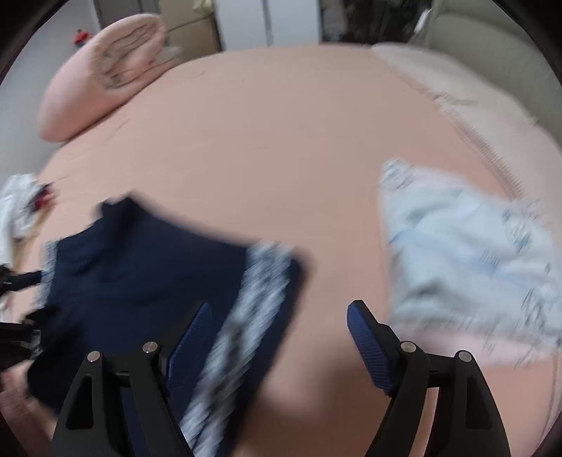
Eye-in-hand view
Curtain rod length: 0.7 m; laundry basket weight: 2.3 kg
Operator: Checking: how far is point <354, 205> from my camera right now, in cm?
Robot: 21.6
Operator: distance from camera to point <279, 326>, in cm?
Robot: 16.7
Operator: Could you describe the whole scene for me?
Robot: A gripper is held over a bed covered with a smooth sheet. A dark garment with a pale patterned band lies on the left, and a folded light-coloured cloth sits on the right. A rolled-up piece of bedding rests at the far left corner.
Operator: delta depth point <232, 179> vs the spot at <140, 274>, in cm?
Robot: 5.3
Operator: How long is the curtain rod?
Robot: The curtain rod is 0.7 m long.
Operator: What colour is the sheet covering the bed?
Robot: The sheet is a pale peachy pink.
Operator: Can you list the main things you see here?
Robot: Bed with a pink sheet, dark navy garment, folded pale fabric, rolled pink bedding, gripper fingers
